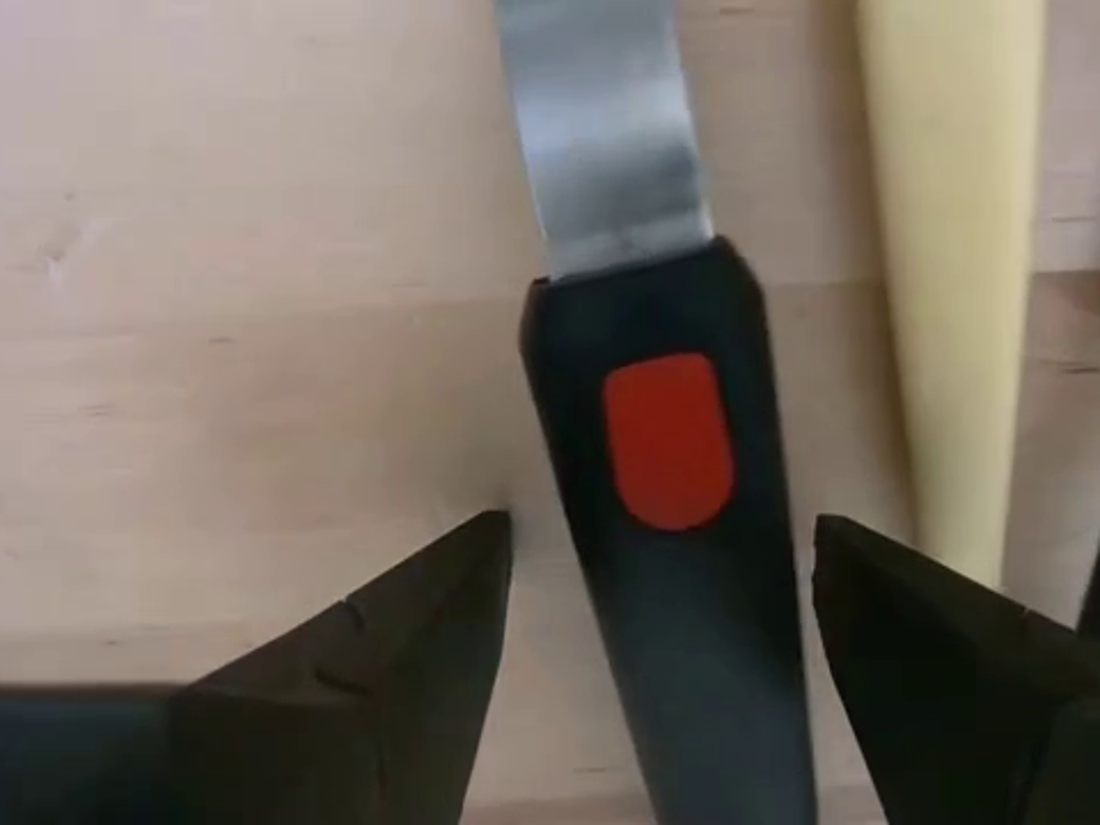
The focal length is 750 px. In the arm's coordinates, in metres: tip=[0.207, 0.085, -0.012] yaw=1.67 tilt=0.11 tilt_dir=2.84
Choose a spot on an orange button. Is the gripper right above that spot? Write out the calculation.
Orange button: pixel (663, 399)
Where the gripper would land: (674, 545)
Offset right in the image ≈ -0.005 m
Offset up in the image ≈ 0.027 m
Image right, in the arm's axes = (cos(yaw), sin(yaw)) = (cos(1.67), sin(1.67)) = (-0.099, 0.995)
Image up, in the arm's axes = (-sin(yaw), cos(yaw)) = (-0.995, -0.099)
Move = offset right × image right + offset up × image up = -0.005 × (-0.099, 0.995) + 0.027 × (-0.995, -0.099) = (-0.026, -0.008) m
New position = tip + move = (0.207, 0.085) + (-0.026, -0.008) = (0.181, 0.077) m
Length of the move = √((-0.026)² + (-0.008)²) = 0.027 m
Lined up (within 0.02 m)? 0.027 ≥ 0.02, so no
